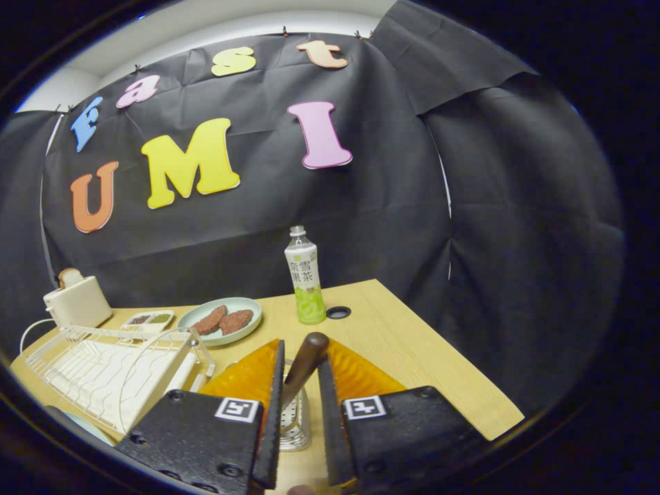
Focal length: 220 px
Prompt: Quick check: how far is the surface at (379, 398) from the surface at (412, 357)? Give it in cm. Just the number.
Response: 25.6

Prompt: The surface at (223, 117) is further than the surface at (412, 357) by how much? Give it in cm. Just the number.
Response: 31.1

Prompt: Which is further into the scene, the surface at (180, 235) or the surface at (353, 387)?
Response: surface at (180, 235)

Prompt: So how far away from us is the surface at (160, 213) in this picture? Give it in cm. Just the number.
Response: 57.5

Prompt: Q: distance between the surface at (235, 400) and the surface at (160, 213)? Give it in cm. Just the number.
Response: 76.7

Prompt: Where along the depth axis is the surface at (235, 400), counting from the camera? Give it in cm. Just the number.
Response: 5.7

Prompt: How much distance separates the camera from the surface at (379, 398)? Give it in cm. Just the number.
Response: 6.4

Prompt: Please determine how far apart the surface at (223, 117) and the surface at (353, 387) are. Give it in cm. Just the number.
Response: 86.7

